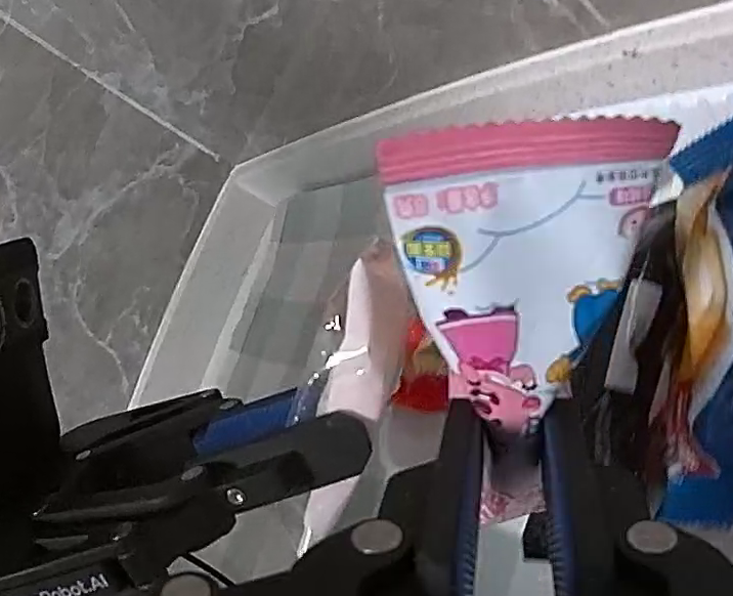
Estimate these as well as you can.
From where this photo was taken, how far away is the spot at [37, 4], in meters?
0.454
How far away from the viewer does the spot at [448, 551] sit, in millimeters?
81
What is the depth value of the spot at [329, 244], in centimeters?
50.7
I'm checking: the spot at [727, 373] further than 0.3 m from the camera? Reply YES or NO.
NO
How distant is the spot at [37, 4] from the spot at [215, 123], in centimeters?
20.5
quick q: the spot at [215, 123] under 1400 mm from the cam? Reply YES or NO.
YES
